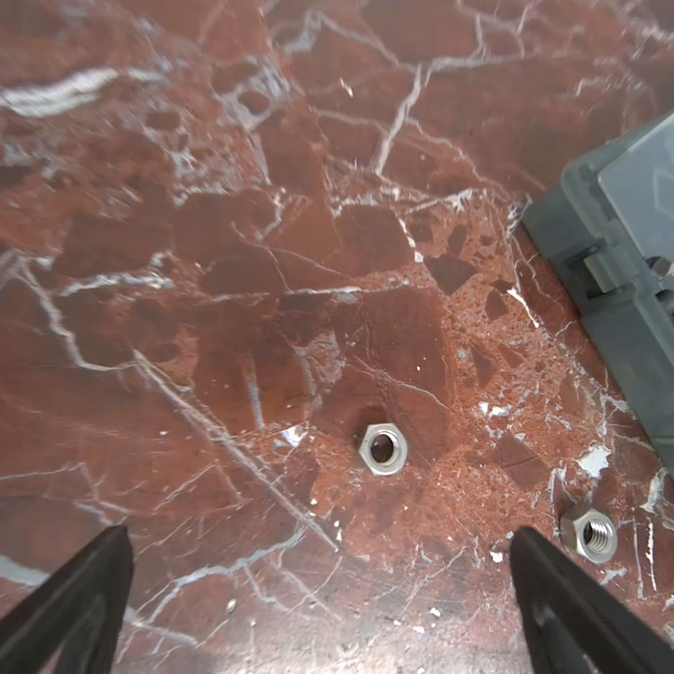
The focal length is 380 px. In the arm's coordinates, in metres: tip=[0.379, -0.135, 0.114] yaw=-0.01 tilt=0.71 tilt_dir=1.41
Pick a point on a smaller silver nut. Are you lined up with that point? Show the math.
Smaller silver nut: pixel (385, 447)
Spot straight below the gripper: (294, 491)
Error right in the picture ≈ 0.048 m
Error up in the picture ≈ 0.019 m
Picture right, in the arm's axes = (cos(yaw), sin(yaw)) = (cos(-0.01), sin(-0.01)) = (1.000, -0.010)
Picture up, in the arm's axes = (-sin(yaw), cos(yaw)) = (0.010, 1.000)
Move = error right × picture right + error up × picture up = 0.048 × (1.000, -0.010) + 0.019 × (0.010, 1.000) = (0.048, 0.019) m
New position = tip + move = (0.379, -0.135) + (0.048, 0.019) = (0.427, -0.116) m
Length of the move = √(0.048² + 0.019²) = 0.052 m
Lined up (within 0.02 m)? 0.052 ≥ 0.02, so no
